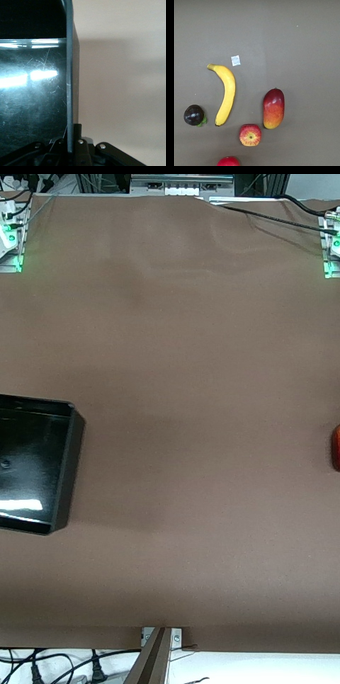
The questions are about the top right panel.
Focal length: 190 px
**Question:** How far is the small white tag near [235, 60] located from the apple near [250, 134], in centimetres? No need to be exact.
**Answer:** Approximately 23 centimetres.

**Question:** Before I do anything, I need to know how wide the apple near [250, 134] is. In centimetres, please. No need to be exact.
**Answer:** Approximately 6 centimetres.

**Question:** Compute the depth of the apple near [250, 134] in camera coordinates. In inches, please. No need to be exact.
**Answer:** Approximately 21 inches.

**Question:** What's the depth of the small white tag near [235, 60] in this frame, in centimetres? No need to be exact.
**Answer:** Approximately 58 centimetres.

